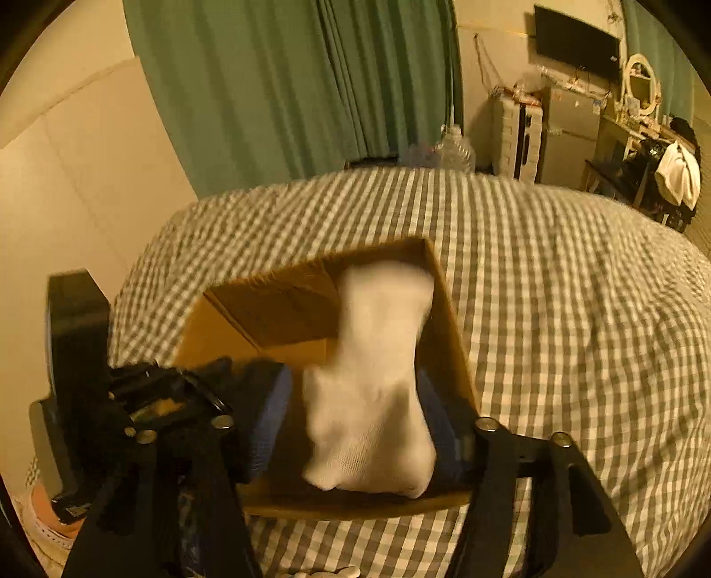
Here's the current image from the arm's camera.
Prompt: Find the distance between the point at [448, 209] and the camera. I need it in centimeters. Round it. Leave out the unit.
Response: 36

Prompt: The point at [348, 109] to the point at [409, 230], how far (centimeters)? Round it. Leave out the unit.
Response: 179

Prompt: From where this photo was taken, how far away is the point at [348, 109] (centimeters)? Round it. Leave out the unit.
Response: 162

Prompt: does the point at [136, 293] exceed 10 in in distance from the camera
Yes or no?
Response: Yes

